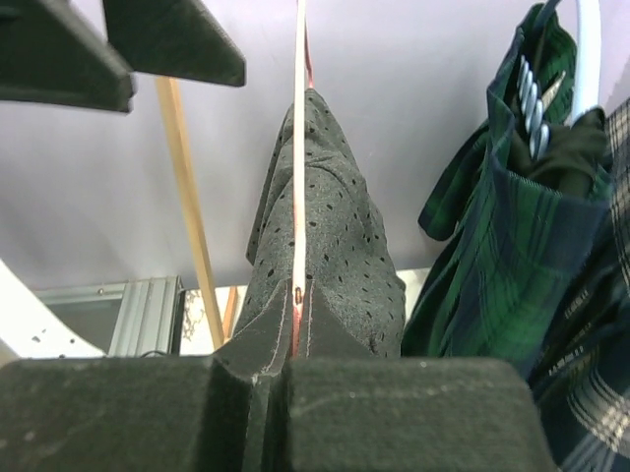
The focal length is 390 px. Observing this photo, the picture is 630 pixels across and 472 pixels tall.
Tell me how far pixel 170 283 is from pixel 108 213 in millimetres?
170

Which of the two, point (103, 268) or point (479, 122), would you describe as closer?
point (479, 122)

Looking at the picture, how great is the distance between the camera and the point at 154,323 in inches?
25.54

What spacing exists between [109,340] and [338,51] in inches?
22.29

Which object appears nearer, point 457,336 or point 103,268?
point 457,336

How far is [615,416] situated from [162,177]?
597 millimetres

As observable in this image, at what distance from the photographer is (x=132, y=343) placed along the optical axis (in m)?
0.62

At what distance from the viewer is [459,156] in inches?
23.72

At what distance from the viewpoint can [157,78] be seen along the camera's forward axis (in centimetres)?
31.8

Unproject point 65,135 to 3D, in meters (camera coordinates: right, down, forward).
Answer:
(-0.348, -0.142, 0.527)

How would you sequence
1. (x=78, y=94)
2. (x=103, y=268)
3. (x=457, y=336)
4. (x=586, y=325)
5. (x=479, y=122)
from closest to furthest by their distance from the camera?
(x=78, y=94) < (x=457, y=336) < (x=586, y=325) < (x=479, y=122) < (x=103, y=268)

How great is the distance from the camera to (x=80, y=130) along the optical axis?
526mm

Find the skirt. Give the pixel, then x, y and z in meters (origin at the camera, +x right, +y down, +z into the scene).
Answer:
(335, 236), at (0.011, -0.001, 0.232)

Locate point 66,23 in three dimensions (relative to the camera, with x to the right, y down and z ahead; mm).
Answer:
(-69, -59, 104)

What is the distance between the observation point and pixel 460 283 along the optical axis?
355mm

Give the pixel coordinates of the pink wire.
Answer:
(298, 147)

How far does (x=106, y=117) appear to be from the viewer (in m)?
0.52

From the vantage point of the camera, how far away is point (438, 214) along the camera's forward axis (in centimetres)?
67.1

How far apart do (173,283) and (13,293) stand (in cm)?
34.2
